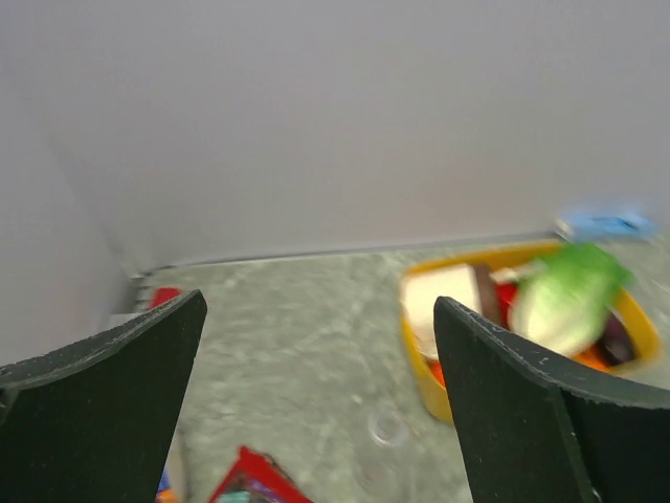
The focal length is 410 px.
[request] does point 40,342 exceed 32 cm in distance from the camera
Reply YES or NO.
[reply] YES
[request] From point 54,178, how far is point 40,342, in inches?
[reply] 8.2
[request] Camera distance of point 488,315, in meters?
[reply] 0.493
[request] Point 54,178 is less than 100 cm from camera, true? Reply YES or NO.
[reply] YES
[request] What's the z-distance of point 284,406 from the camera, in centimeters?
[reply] 57.4
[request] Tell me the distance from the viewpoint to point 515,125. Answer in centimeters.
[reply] 60.1
